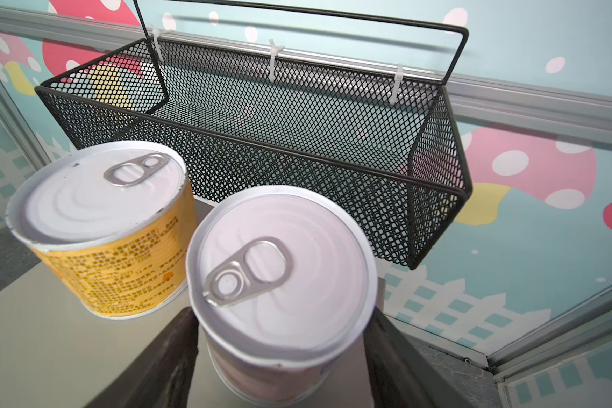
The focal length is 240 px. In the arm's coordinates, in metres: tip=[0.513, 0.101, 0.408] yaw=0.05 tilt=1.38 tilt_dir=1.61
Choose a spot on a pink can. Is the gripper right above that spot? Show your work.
Pink can: at (280, 272)
Where the gripper would land: (277, 323)
Error right in the picture ≈ -0.001 m
Error up in the picture ≈ 0.009 m
Picture right, in the arm's axes = (cos(yaw), sin(yaw)) = (cos(0.05), sin(0.05)) = (0.999, 0.050)
Picture up, in the arm's axes = (-sin(yaw), cos(yaw)) = (-0.050, 0.999)
Move = error right * picture right + error up * picture up = -0.001 * (0.999, 0.050) + 0.009 * (-0.050, 0.999) = (-0.001, 0.009) m
Goal = tip + move = (0.513, 0.101) + (-0.001, 0.009) = (0.512, 0.110) m
Length of the move = sqrt((-0.001)^2 + 0.009^2) = 0.009 m
Lined up (within 0.02 m)? 0.009 < 0.02, so yes
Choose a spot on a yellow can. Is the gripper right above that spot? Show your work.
Yellow can: at (102, 224)
Where the gripper would land: (277, 323)
Error right in the picture ≈ -0.078 m
Error up in the picture ≈ 0.029 m
Picture right, in the arm's axes = (cos(yaw), sin(yaw)) = (cos(0.05), sin(0.05)) = (0.999, 0.050)
Picture up, in the arm's axes = (-sin(yaw), cos(yaw)) = (-0.050, 0.999)
Move = error right * picture right + error up * picture up = -0.078 * (0.999, 0.050) + 0.029 * (-0.050, 0.999) = (-0.079, 0.025) m
Goal = tip + move = (0.513, 0.101) + (-0.079, 0.025) = (0.434, 0.126) m
Length of the move = sqrt((-0.079)^2 + 0.025^2) = 0.083 m
Lined up (within 0.02 m)? 0.083 >= 0.02, so no
